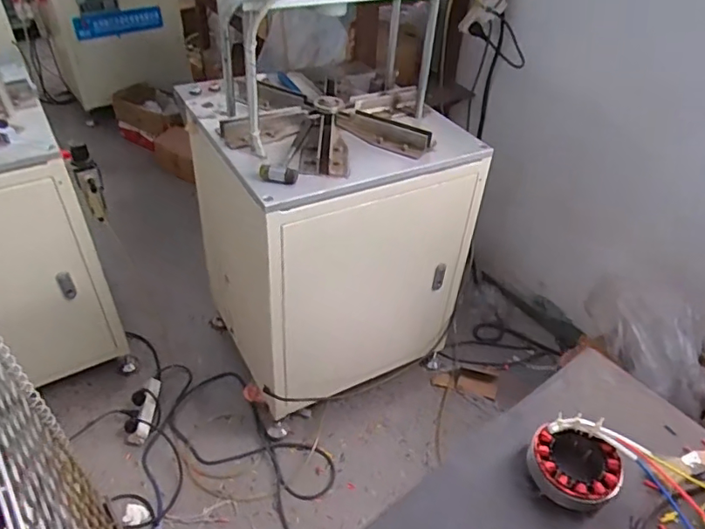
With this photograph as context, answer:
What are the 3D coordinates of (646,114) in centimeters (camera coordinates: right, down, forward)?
(71.0, -36.1, 130.6)

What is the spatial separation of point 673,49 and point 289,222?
3.094ft

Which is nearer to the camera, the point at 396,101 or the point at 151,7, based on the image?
the point at 396,101

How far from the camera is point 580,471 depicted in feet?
1.87

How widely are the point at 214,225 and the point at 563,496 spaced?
1121mm

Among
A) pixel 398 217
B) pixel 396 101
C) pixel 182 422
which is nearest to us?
pixel 398 217

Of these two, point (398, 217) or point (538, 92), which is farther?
point (538, 92)

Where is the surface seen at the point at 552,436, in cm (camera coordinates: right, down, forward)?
(20.8, 17.9, 56.4)

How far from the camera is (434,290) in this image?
1.38 metres

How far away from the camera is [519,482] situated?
1.822 feet

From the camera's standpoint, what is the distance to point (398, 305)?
1.37m

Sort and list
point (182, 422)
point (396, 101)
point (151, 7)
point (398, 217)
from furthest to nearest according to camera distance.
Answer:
1. point (151, 7)
2. point (182, 422)
3. point (396, 101)
4. point (398, 217)

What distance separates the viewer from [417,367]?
1596 mm

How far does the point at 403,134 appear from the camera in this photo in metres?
1.16

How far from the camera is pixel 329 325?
128.7 cm

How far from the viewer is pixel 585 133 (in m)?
1.48

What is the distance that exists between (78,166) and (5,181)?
0.509 feet

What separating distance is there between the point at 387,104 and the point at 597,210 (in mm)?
682

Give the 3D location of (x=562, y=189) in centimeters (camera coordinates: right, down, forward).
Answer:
(63.1, -22.4, 162.8)

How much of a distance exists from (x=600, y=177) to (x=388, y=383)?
2.706 feet

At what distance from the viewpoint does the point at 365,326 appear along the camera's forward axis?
135.8cm

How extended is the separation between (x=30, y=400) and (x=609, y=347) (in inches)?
48.84

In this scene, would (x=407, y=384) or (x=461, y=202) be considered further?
(x=407, y=384)
